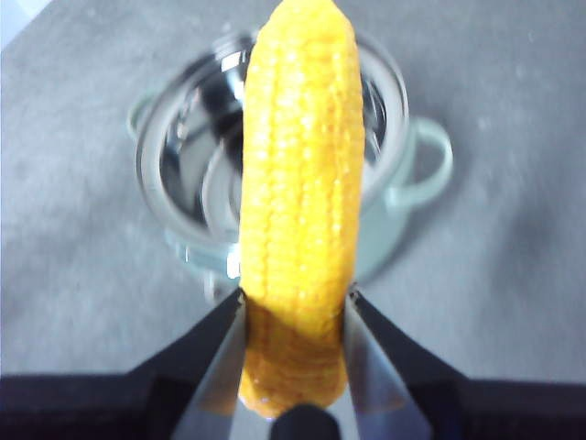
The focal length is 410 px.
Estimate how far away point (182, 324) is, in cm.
42.5
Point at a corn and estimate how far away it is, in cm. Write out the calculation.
Position in the image: (304, 130)
Edge pixels: (240, 206), (358, 210)
Size in the image = √((358 - 240)² + (210 - 206)²) = 118 px
Physical size ≈ 3.3 cm
Depth = focal length × physical size / size in the image = 410 × 3.3 / 118 = 11.5 cm
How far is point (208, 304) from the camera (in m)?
0.43
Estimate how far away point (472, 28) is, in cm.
52.0
